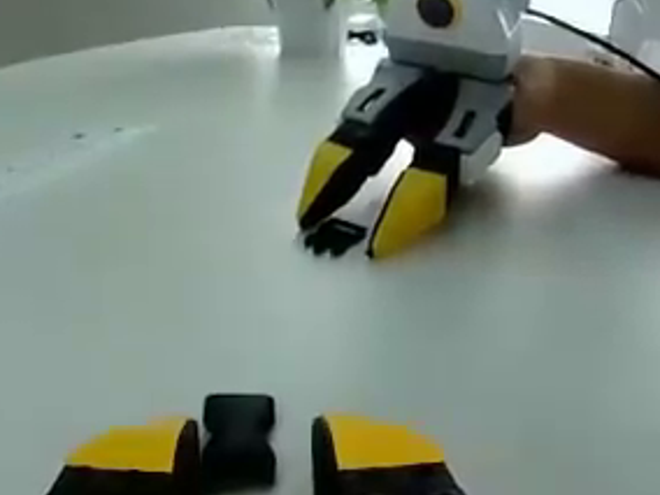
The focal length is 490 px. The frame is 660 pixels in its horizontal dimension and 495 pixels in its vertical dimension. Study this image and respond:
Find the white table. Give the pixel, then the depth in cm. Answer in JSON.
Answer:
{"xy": [593, 375], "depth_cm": 15.6}

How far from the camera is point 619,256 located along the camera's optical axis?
23.7 cm

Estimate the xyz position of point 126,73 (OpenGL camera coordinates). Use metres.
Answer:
(-0.283, 0.244, -0.620)

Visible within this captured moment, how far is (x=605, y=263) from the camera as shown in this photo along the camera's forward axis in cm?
23.0

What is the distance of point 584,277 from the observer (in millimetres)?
215

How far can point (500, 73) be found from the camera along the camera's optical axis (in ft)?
0.827

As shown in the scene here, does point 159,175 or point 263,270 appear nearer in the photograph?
point 263,270

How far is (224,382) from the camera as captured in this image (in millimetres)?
143

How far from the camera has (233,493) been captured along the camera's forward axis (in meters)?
0.108

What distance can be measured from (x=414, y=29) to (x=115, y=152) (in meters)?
0.216

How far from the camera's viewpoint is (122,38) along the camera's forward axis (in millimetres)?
2297

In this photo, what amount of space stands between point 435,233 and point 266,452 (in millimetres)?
161

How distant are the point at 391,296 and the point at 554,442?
0.088 metres

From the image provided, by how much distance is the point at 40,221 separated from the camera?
21.8 cm

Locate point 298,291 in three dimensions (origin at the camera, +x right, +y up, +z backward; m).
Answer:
(-0.012, -0.017, -0.191)

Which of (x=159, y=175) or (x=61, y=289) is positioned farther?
(x=159, y=175)

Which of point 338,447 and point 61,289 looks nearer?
point 338,447

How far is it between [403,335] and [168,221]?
12.9cm
